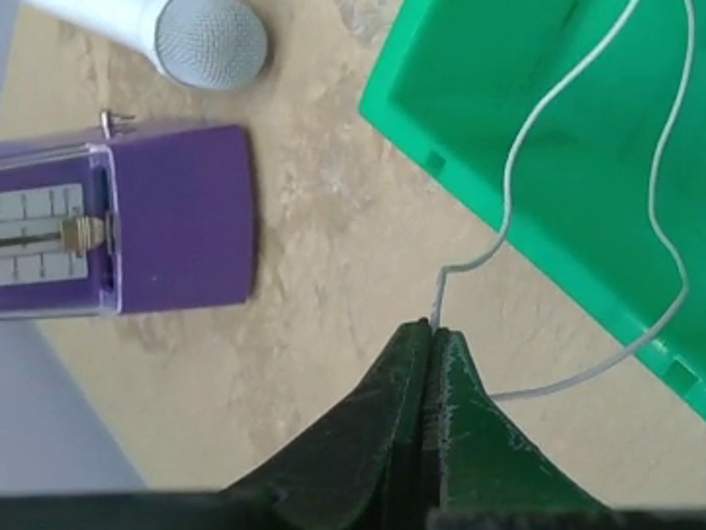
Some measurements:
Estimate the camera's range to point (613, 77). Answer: 246 mm.
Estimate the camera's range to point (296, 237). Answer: 384 mm.
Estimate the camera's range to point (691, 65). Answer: 228 mm.
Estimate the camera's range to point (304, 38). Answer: 354 mm.
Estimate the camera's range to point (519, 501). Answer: 33 mm.
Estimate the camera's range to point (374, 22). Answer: 324 mm.
